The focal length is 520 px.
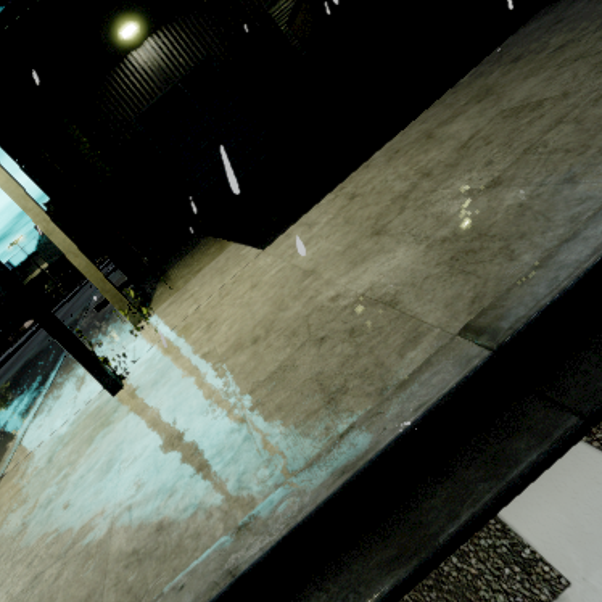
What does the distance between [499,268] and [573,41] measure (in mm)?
3999

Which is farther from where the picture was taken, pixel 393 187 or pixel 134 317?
pixel 134 317

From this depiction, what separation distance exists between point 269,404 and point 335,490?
120cm

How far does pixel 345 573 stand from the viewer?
228 cm

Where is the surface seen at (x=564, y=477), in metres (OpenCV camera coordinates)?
(1.00, 0.68, 2.12)

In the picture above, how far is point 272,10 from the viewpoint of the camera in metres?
15.2

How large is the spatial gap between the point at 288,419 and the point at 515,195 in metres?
2.16

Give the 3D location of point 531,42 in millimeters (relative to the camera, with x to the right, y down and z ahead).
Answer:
(2864, -3257, 6829)

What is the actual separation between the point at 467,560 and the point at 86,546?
2797 millimetres

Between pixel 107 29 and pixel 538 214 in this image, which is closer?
pixel 538 214

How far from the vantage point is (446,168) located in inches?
201

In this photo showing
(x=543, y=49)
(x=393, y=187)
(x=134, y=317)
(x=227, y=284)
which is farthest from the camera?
(x=134, y=317)

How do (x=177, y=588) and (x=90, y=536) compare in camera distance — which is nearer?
(x=177, y=588)

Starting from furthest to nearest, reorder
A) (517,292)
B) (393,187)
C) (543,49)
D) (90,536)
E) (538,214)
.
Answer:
(543,49) → (393,187) → (90,536) → (538,214) → (517,292)

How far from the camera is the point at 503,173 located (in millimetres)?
4133

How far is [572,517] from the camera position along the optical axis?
1.97 metres

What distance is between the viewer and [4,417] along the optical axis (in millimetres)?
14022

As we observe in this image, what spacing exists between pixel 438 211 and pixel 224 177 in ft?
40.1

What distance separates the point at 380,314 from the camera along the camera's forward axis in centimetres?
356

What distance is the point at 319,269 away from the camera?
5167mm

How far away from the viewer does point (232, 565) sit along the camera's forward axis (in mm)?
2421

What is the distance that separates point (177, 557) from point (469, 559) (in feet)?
5.13

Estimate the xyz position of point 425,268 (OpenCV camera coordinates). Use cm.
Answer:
(84, -23, 368)
